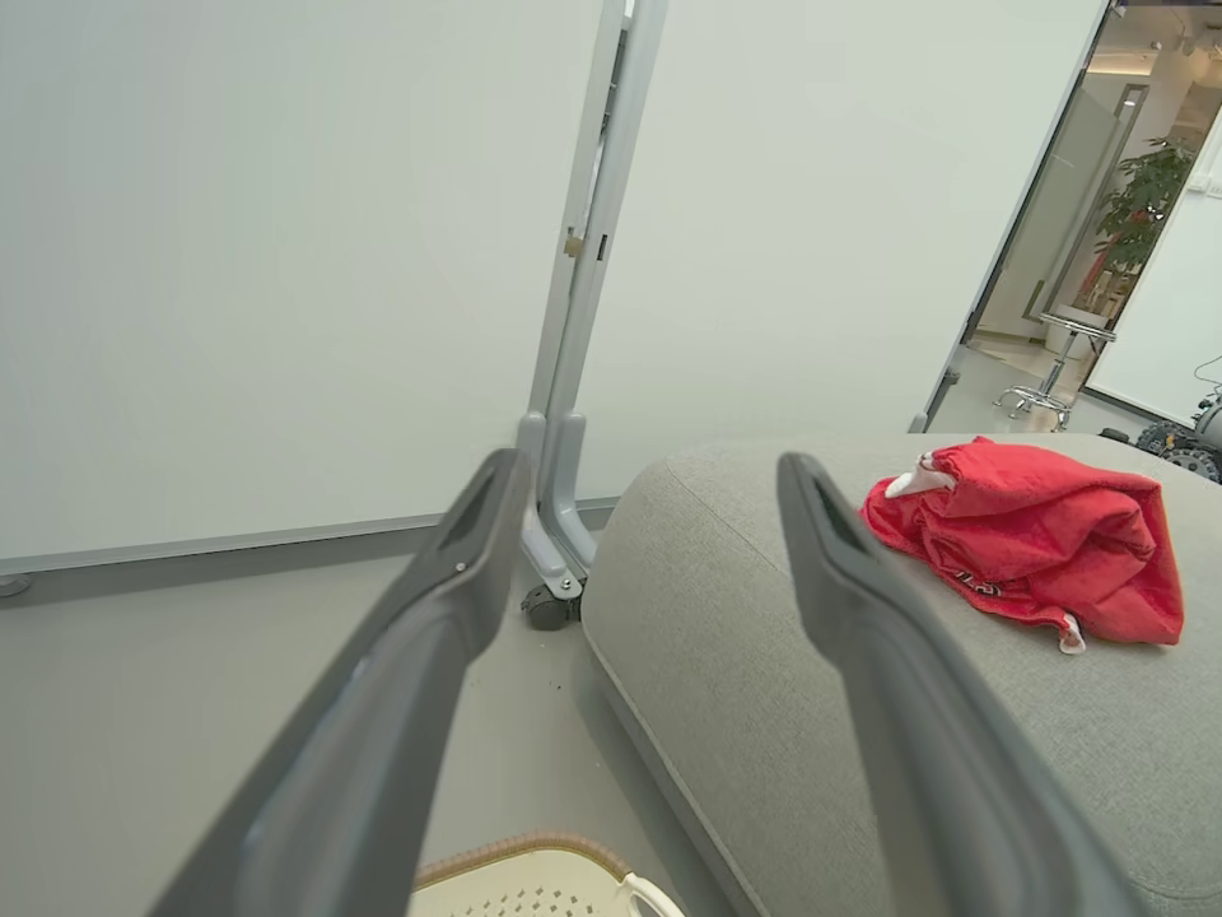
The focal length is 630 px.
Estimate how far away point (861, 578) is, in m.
0.077
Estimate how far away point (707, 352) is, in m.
1.033
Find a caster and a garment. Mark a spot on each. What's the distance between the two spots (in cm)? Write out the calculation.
Caster: at (550, 613), depth ~ 84.6 cm
Garment: at (1036, 533), depth ~ 45.0 cm
Gap across the image ~ 43.8 cm
Depth gap = 84.6 - 45.0 = 39.6 cm
Distance = sqrt(gap across the image**2 + depth gap**2) = sqrt(43.8**2 + 39.6**2) = 59.0 cm
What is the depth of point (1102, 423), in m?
3.106
